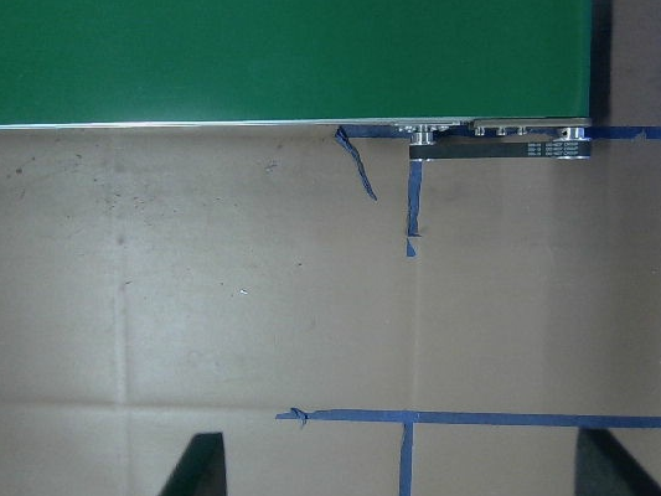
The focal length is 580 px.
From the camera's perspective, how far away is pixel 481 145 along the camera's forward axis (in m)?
0.401

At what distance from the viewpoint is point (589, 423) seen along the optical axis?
481mm

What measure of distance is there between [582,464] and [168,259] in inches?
16.01

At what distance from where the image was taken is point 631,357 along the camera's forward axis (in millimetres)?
471

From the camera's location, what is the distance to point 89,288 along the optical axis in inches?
19.72

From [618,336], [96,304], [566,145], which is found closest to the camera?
[566,145]

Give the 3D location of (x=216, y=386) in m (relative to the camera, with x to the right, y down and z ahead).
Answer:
(-0.098, 0.119, 0.504)

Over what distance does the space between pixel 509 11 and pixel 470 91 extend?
58mm

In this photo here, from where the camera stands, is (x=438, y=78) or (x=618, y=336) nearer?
(x=438, y=78)

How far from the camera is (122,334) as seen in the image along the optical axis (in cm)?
50.4

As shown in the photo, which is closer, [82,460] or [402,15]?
[402,15]

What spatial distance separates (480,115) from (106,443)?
0.418m

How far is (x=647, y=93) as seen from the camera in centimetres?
44.3

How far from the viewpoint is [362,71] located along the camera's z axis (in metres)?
0.391

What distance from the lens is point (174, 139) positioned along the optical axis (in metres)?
0.478

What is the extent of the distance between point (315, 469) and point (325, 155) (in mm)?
270

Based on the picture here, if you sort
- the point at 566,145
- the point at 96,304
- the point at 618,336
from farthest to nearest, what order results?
the point at 96,304 → the point at 618,336 → the point at 566,145

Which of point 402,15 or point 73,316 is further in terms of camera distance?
point 73,316

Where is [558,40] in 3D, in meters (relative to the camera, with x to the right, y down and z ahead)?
(0.153, -0.140, 0.379)

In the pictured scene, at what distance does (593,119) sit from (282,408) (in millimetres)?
351

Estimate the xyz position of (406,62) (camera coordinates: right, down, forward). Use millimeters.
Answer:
(51, -126, 388)

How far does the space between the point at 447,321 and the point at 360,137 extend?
0.169 meters

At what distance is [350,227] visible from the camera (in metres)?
0.476
